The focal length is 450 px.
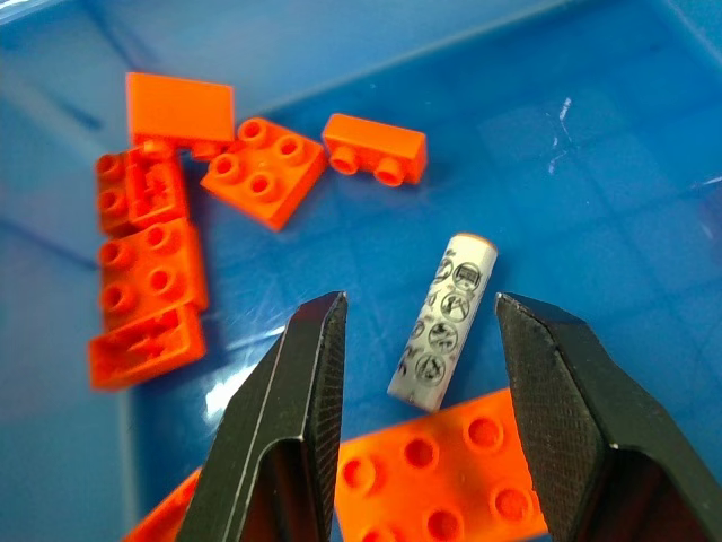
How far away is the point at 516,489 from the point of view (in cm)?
10.0

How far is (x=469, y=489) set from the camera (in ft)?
0.336

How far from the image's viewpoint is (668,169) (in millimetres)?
146

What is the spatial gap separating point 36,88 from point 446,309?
6.65 inches

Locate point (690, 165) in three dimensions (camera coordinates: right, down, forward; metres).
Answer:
(0.111, -0.035, 0.145)

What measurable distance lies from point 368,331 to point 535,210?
6.9 centimetres

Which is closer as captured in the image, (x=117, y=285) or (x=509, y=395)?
(x=509, y=395)

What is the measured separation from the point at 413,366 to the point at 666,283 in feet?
0.265

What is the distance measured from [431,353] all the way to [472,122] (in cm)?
9.1

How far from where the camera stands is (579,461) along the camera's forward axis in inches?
2.54

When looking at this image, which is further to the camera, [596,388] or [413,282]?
[413,282]

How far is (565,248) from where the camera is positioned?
0.142 m

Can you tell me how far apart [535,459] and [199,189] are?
0.145 meters

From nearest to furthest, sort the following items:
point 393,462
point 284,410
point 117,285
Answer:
point 284,410, point 393,462, point 117,285

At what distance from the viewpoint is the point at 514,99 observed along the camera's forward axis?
165mm

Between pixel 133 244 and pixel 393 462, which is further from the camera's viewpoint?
pixel 133 244

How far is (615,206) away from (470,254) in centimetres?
5.4

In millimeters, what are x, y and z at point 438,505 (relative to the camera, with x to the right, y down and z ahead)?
(19, 54, 102)

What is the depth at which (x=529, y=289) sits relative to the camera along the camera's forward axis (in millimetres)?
138

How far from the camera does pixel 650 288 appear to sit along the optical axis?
133 millimetres

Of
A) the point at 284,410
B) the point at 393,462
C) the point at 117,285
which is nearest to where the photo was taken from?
the point at 284,410

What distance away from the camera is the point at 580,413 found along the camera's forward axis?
0.211 feet

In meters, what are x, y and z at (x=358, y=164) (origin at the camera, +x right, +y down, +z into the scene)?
(0.001, -0.038, 0.160)
